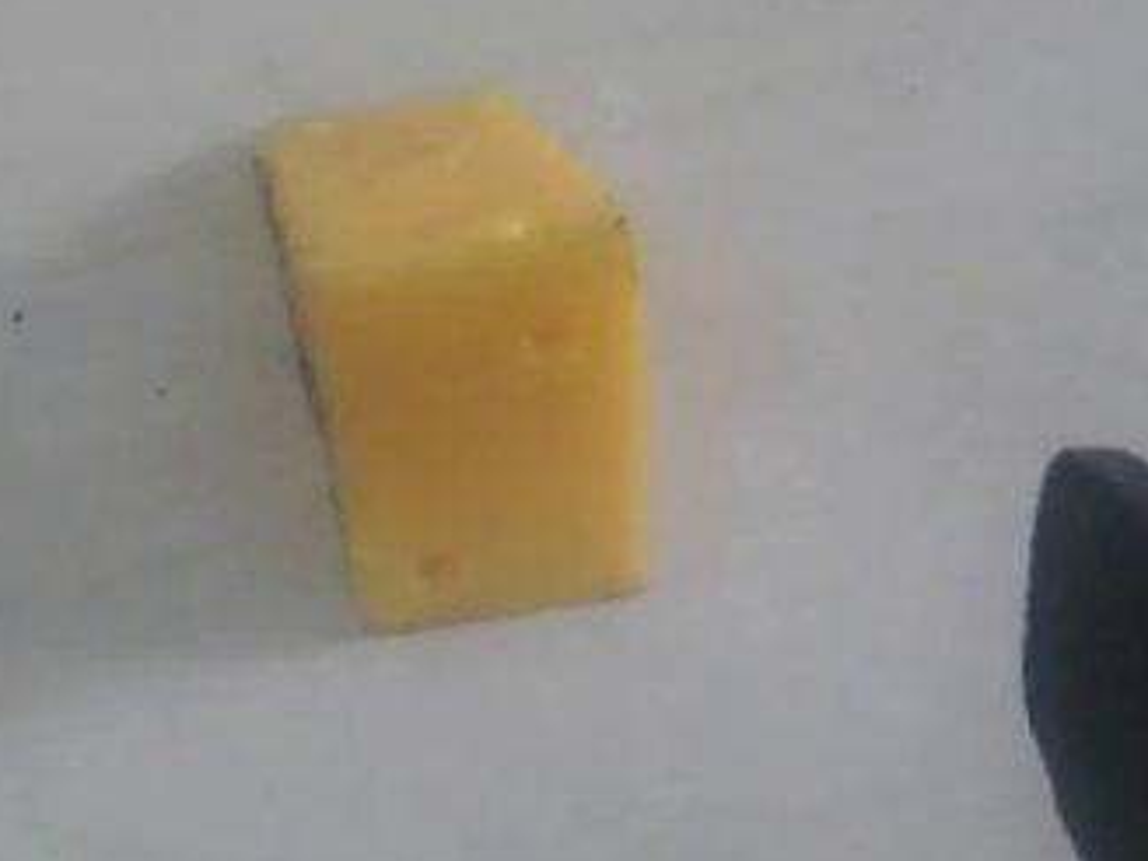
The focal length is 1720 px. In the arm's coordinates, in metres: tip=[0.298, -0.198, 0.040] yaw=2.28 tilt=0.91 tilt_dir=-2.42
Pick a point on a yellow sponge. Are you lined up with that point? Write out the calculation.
Yellow sponge: pixel (453, 348)
Where the gripper would land, going straight down: (500, 834)
Gap right in the picture ≈ -0.004 m
Gap up in the picture ≈ 0.035 m
Picture right, in the arm's axes = (cos(yaw), sin(yaw)) = (cos(2.28), sin(2.28)) = (-0.651, 0.759)
Picture up, in the arm's axes = (-sin(yaw), cos(yaw)) = (-0.759, -0.651)
Move = gap right × picture right + gap up × picture up = -0.004 × (-0.651, 0.759) + 0.035 × (-0.759, -0.651) = (-0.024, -0.026) m
Target = tip + move = (0.298, -0.198) + (-0.024, -0.026) = (0.274, -0.224) m
Length of the move = √((-0.024)² + (-0.026)²) = 0.035 m
Lined up (within 0.02 m)? 0.035 ≥ 0.02, so no
